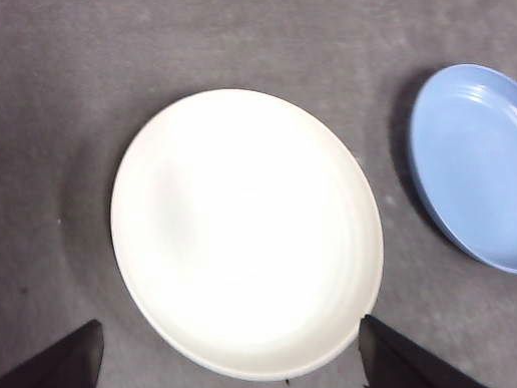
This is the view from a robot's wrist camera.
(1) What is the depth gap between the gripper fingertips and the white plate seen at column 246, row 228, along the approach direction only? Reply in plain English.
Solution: Moving straight along its axis, the tool tip reaches the level of the white plate seen at column 246, row 228 after 20.6 centimeters.
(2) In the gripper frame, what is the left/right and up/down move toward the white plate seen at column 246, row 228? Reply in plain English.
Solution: To line the gripper up with the white plate seen at column 246, row 228 in its own frame, it should move 0.9 centimeters to the right and 5.1 centimeters down.
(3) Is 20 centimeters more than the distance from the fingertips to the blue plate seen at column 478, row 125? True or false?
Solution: False.
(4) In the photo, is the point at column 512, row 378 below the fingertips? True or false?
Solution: True.
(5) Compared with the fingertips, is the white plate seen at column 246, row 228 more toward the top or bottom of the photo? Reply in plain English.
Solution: The white plate seen at column 246, row 228 is nearer the top of the photo than the fingertips.
